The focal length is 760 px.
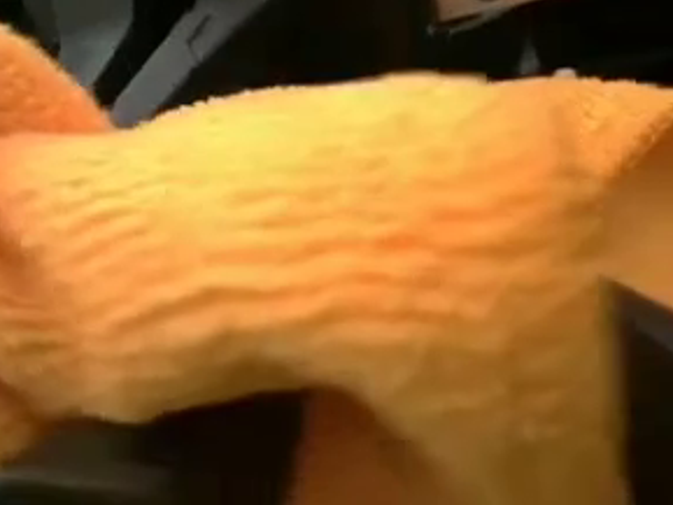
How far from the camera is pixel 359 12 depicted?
0.139m

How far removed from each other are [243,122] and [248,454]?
1.30 inches

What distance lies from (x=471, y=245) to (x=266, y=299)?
19mm

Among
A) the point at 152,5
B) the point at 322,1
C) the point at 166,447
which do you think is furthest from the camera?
the point at 152,5

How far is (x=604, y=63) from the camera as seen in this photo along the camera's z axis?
15.1cm

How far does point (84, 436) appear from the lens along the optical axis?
0.216 feet

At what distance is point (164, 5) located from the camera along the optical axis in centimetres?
16.0

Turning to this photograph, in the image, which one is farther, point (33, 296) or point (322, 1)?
point (322, 1)

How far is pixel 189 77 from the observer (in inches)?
4.99

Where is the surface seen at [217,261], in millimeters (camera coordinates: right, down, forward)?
(-10, 1, 68)

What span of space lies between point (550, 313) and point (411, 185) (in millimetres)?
18

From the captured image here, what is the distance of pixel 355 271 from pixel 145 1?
0.111 metres

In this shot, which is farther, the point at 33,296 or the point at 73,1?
the point at 73,1

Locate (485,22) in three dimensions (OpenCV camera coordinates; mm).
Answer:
(31, -48, 151)

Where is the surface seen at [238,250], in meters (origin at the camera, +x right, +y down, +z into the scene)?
(-0.009, 0.000, 0.068)

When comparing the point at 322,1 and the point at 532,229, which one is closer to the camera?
the point at 532,229

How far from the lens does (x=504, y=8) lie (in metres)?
0.149

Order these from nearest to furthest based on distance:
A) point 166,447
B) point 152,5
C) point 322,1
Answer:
point 166,447 < point 322,1 < point 152,5

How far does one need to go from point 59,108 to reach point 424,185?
0.042 metres

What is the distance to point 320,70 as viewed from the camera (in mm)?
137

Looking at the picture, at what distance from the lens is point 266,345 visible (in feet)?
0.218

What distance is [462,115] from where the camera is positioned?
7.4 centimetres
